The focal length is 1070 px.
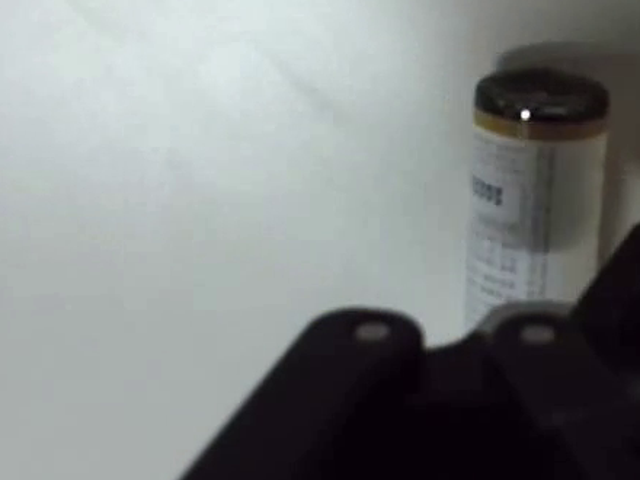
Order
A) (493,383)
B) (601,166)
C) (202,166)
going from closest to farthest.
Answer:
1. (493,383)
2. (601,166)
3. (202,166)

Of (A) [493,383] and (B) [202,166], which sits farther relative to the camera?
(B) [202,166]

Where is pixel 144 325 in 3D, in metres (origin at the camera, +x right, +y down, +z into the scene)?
(-0.033, 0.016, 0.224)

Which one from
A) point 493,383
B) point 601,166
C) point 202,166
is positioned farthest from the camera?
point 202,166

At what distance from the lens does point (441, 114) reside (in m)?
0.196

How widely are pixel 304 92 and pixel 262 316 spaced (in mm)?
47

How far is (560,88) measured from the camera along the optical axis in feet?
0.601

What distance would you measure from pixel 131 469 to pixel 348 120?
0.090 m

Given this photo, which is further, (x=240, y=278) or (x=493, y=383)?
(x=240, y=278)

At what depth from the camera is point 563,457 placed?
0.101m

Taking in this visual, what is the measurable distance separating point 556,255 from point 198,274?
71 millimetres

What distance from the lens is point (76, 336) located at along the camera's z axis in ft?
0.746

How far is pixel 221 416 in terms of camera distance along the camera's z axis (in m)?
0.230

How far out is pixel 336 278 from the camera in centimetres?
21.3

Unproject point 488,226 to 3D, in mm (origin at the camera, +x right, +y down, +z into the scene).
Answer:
(31, -2, 194)

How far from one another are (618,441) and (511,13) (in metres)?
0.107

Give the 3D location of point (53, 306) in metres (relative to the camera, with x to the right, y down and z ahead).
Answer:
(-0.050, 0.012, 0.225)

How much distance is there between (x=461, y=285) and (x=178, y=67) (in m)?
0.067

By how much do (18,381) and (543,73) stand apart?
12.3 cm

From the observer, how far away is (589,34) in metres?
0.185

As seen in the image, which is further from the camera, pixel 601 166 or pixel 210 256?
pixel 210 256

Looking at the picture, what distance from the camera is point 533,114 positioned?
7.08 inches

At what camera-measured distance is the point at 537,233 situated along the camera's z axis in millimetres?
189
